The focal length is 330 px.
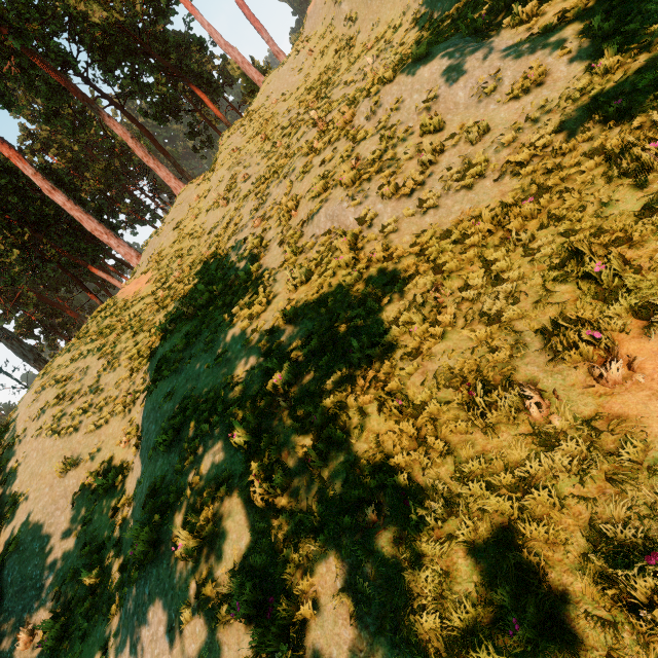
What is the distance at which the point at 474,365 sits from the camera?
4.57 metres

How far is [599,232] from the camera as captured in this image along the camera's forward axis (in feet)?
15.3

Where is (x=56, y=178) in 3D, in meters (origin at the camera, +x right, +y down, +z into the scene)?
(-26.68, -14.72, 32.16)

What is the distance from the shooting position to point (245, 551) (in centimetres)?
489

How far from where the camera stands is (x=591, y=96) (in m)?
5.97

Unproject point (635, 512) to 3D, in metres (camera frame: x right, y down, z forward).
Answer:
(2.59, 1.55, 2.78)

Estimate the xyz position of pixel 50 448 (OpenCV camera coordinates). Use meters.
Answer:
(-9.74, 4.20, 11.52)

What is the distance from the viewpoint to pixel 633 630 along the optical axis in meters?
2.46

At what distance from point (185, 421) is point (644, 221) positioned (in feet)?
29.4

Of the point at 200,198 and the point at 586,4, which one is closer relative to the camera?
the point at 586,4

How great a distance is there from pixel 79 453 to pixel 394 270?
11.8 meters

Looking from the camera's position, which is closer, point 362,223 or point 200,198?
point 362,223

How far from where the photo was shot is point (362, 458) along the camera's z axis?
469 centimetres

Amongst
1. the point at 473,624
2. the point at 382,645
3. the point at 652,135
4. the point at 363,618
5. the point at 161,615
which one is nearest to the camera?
the point at 473,624

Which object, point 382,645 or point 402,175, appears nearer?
point 382,645

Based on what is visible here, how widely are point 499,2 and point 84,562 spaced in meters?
18.6

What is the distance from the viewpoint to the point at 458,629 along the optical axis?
3020 millimetres

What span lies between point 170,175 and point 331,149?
17.1 m

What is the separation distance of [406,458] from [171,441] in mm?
5873

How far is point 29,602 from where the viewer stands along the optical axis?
339 inches

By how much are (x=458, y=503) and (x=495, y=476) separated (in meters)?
0.50

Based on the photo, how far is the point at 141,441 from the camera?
30.3 feet

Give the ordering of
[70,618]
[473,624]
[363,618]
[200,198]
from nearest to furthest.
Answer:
[473,624]
[363,618]
[70,618]
[200,198]
